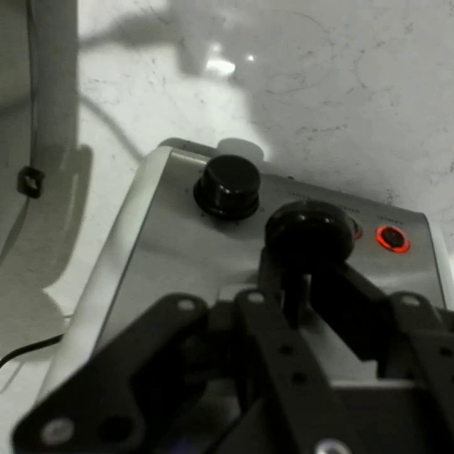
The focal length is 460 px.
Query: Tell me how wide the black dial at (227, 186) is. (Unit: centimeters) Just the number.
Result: 3
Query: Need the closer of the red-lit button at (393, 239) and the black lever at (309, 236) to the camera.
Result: black lever
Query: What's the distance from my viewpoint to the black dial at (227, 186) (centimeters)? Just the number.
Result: 19
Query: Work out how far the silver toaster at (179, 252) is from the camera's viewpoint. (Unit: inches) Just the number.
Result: 7
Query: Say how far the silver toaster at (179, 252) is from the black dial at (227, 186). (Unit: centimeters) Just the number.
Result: 3
